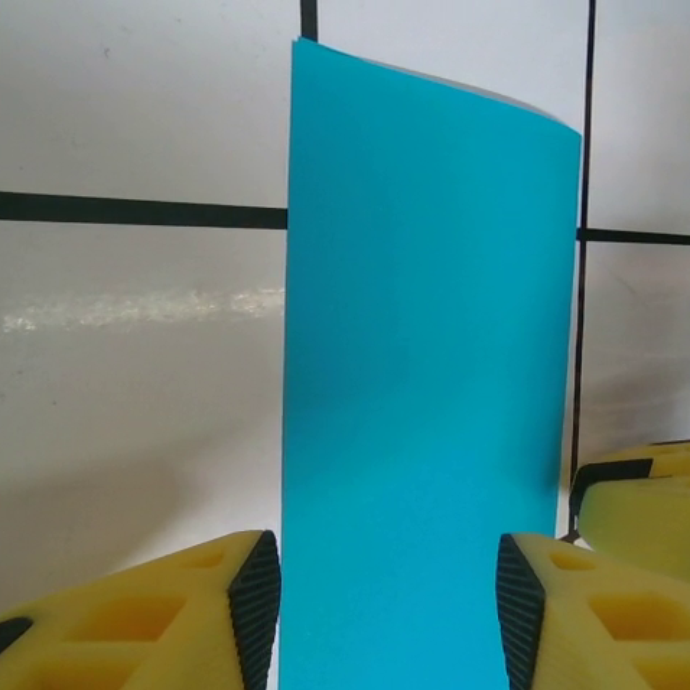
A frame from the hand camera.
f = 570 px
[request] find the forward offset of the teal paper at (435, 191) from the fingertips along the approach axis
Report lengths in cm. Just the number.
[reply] 6.8
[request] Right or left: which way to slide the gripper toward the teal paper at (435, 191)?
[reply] right
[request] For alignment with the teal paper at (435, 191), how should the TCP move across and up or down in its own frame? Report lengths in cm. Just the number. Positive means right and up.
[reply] 1.1, 4.6
